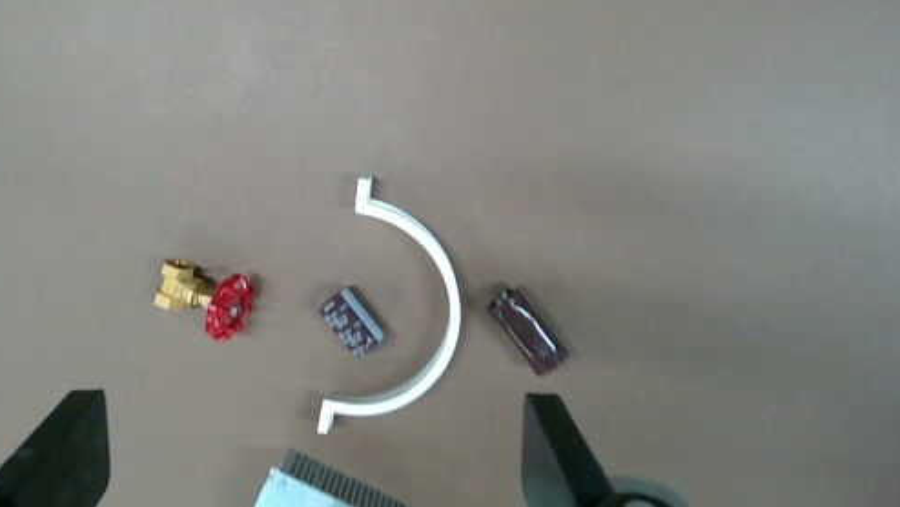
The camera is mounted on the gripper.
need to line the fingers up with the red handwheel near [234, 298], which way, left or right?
Pretty sure it's left.
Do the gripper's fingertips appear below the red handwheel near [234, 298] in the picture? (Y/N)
Y.
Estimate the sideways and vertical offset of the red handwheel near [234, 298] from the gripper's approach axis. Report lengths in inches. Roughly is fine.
The alignment correction needed for the red handwheel near [234, 298] in the end effector's frame is 3 inches to the left and 3 inches down.
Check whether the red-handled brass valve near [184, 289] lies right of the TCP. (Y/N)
N
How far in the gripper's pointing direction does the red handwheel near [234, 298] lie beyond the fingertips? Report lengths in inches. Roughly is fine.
Something like 14 inches.
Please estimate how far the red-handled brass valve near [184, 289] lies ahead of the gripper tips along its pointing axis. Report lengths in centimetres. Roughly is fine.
The red-handled brass valve near [184, 289]: 38 centimetres.
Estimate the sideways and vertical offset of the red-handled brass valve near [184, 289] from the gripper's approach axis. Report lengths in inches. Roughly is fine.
Move 5 inches to the left and 3 inches down.
